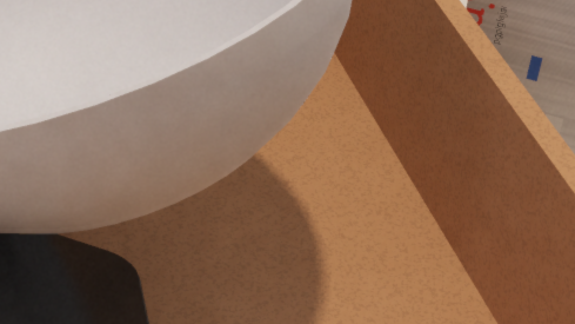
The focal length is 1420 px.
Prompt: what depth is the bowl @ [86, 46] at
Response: 18.4 in

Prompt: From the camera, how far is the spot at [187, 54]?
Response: 18.0 in

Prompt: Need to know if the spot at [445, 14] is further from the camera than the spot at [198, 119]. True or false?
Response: true

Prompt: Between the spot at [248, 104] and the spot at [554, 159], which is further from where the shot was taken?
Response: the spot at [554, 159]

